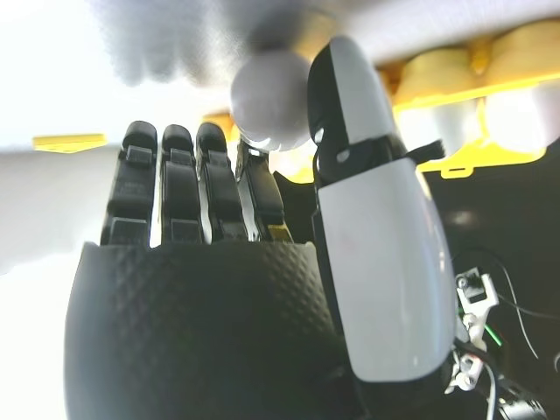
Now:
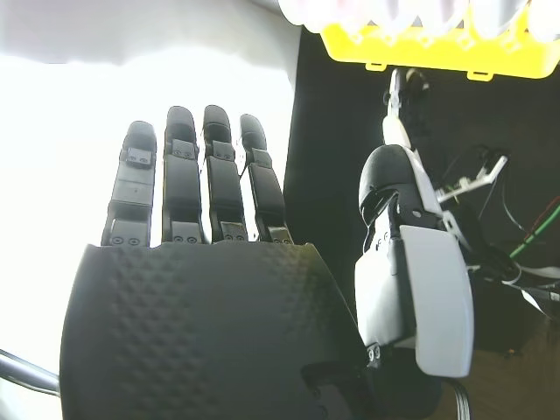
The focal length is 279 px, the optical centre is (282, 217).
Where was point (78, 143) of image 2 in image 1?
[36, 342]
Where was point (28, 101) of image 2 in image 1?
out of view
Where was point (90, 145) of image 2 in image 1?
[51, 339]
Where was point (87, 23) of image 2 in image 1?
[36, 220]
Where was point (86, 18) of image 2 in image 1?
[34, 216]
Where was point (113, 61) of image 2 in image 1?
[69, 245]
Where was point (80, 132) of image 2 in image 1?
[38, 329]
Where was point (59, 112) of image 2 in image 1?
[12, 316]
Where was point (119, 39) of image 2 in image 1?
[74, 222]
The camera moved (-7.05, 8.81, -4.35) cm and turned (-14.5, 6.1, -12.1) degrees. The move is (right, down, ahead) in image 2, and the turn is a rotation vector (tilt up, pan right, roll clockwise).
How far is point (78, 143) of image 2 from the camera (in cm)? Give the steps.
In image 1: (36, 342)
Lens distortion: too large to triangulate
Depth ≈ 31.4 cm
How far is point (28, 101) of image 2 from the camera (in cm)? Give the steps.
In image 1: out of view, so can't triangulate
Depth ≈ 27.0 cm
